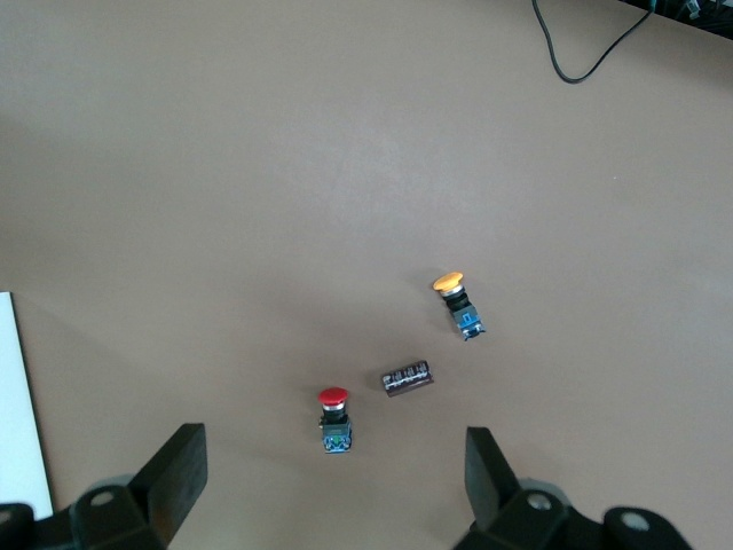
| the surface at <222, 102> depth from viewpoint (centimetres) | 56 |
| the table at <332, 481> depth (centimetres) | 60 |
| depth of the surface at <359, 110> (centimetres) | 56 |
| the surface at <357, 29> depth estimate (centimetres) | 55 |
| point-to-point distance the surface at <136, 293>–the table at <332, 481> (centimetres) | 37 |
